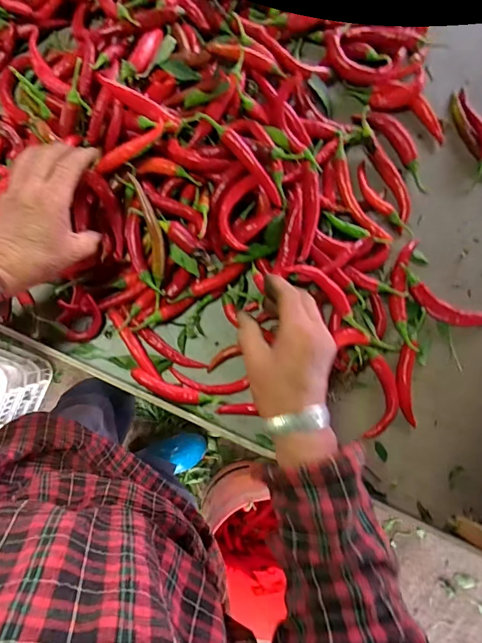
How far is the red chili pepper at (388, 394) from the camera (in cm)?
50.3
